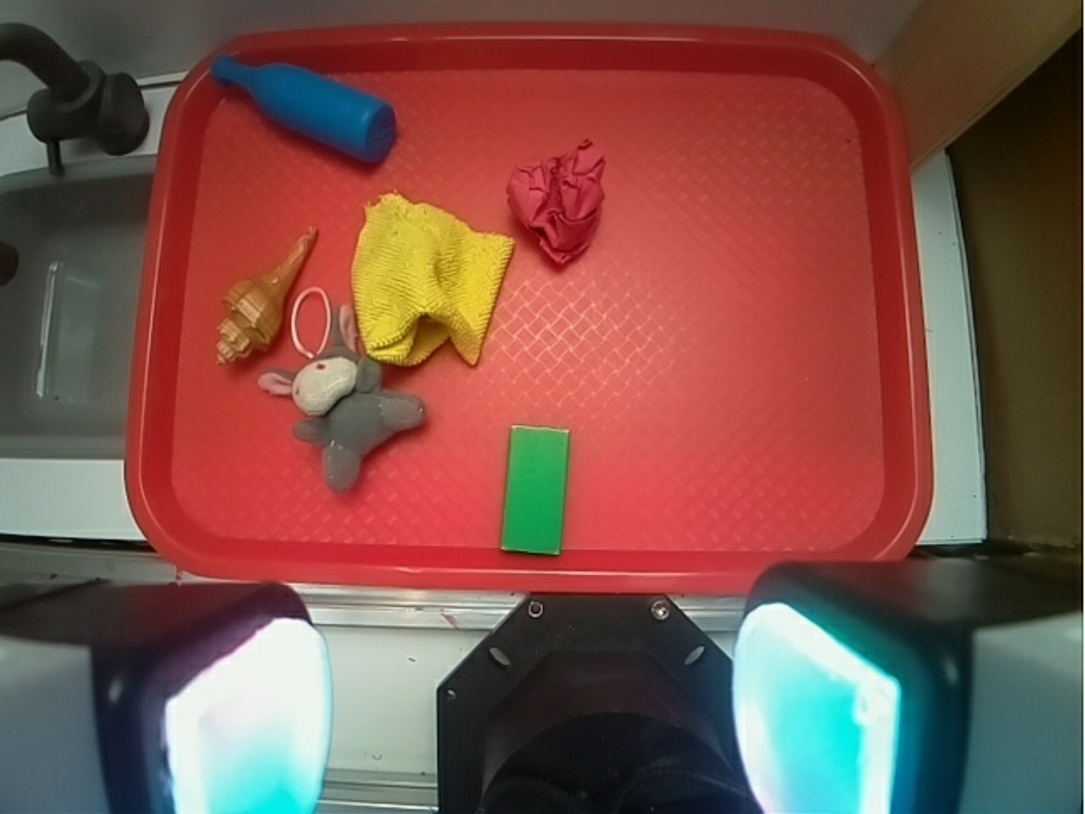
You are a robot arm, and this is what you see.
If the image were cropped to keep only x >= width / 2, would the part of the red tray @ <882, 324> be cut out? no
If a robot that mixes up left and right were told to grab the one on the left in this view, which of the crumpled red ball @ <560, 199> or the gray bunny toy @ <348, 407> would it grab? the crumpled red ball
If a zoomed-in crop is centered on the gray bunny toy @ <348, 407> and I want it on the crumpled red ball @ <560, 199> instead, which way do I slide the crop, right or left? right
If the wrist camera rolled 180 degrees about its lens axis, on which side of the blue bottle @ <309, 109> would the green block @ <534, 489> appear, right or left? left
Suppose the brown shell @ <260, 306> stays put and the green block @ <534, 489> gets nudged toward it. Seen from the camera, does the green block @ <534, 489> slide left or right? left
